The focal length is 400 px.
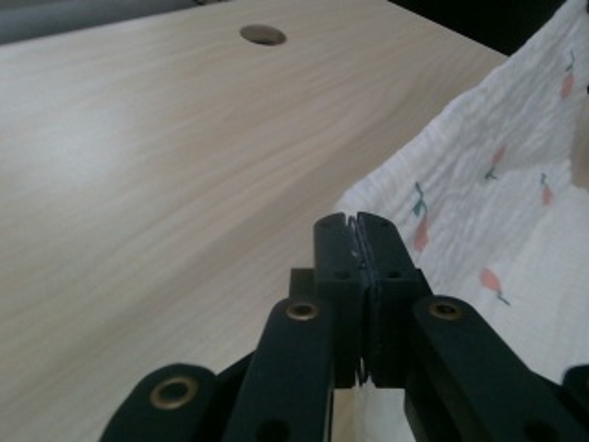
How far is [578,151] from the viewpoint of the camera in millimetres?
362

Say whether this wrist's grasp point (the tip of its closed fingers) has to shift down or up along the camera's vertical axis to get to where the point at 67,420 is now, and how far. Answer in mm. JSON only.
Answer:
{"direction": "down", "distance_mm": 72}

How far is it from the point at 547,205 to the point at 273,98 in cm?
23.3

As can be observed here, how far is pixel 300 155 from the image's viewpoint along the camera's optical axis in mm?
295

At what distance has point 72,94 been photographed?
30.4cm

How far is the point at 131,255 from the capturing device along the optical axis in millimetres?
217

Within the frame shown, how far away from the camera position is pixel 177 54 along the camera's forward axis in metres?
0.367

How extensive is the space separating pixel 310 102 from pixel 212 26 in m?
0.154

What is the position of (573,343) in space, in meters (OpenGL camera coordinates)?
(0.158, -0.069, -0.217)

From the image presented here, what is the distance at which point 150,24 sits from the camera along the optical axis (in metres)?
0.397

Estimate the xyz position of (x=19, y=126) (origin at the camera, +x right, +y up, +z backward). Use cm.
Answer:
(-18.2, 6.3, -27.2)

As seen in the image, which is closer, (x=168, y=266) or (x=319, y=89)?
(x=168, y=266)

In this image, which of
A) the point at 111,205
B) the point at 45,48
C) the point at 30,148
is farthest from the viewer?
the point at 45,48

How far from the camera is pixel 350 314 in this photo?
76 mm

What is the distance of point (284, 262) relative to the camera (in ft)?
0.745

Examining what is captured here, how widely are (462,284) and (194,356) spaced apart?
153 mm

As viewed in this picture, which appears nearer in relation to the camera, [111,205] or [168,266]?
[168,266]

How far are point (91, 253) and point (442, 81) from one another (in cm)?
36.9

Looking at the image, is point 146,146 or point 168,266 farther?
point 146,146

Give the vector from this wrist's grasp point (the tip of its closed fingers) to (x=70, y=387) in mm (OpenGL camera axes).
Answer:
(-108, -62, -57)

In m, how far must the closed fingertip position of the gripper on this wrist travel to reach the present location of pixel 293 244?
0.126

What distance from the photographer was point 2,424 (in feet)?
0.518

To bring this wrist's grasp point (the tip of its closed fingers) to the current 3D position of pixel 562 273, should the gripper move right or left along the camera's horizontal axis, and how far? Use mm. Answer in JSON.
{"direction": "right", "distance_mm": 159}

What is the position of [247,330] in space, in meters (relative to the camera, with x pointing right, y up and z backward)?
(-0.023, -0.054, -0.198)

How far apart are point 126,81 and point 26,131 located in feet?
0.287

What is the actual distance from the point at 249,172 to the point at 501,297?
178 mm

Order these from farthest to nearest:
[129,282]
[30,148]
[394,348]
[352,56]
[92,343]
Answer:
[352,56] → [30,148] → [129,282] → [92,343] → [394,348]
